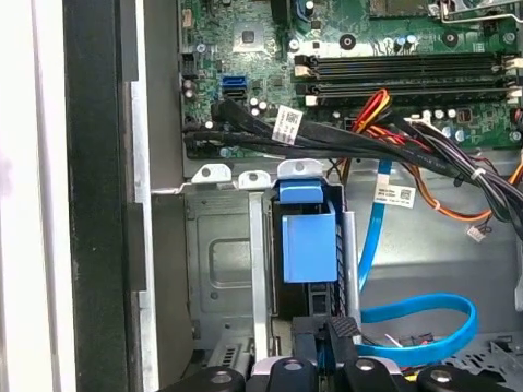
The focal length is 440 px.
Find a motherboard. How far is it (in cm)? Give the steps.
Location: (384, 14)
Edges: (180, 26), (515, 26)
Span in pixels = 515 − 180 = 335 px
Physical span ≈ 24.1 cm
Depth = focal length × physical span ÷ span in pixels = 440 × 24.1 ÷ 335 = 31.7 cm
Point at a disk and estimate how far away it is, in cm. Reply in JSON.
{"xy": [307, 249], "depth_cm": 16.7}
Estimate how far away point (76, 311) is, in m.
0.149
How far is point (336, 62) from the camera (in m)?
0.304
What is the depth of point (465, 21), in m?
0.305
